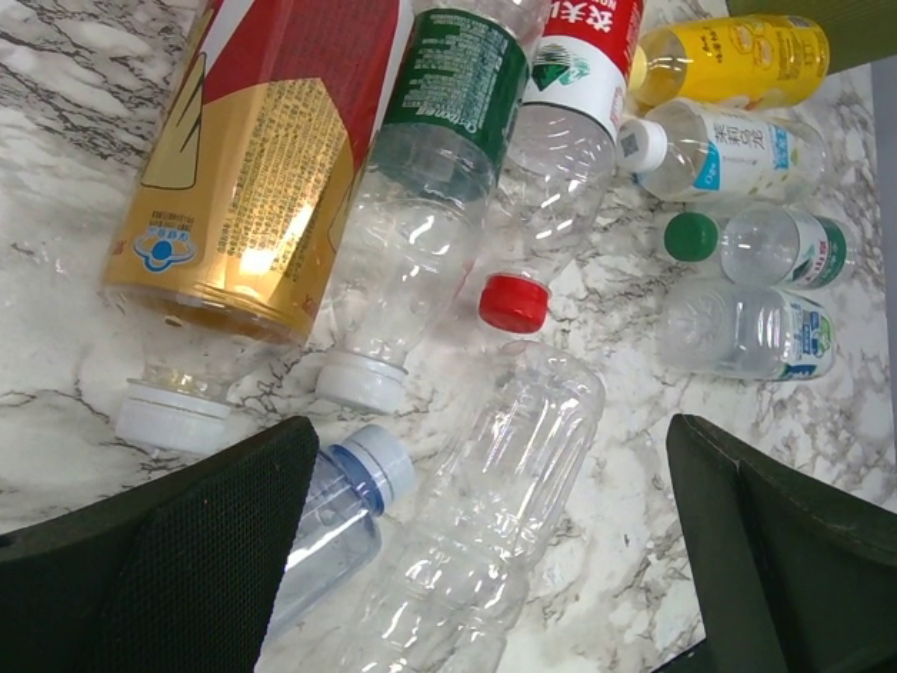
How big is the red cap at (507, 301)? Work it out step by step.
True size ≈ 3.1 cm
Edge pixels: (482, 293), (545, 314)
Size in the image = √((545 - 482)² + (314 - 293)²) = 66 px
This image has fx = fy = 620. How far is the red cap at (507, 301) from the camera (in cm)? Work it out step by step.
Distance = focal length · true size / size in the image = 620 · 3.1 / 66 = 29.1 cm
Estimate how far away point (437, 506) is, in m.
0.300
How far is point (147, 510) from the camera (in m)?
0.087
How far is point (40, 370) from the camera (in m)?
0.201
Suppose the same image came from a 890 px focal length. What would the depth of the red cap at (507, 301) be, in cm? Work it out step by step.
Distance = focal length · true size / size in the image = 890 · 3.1 / 66 = 41.8 cm
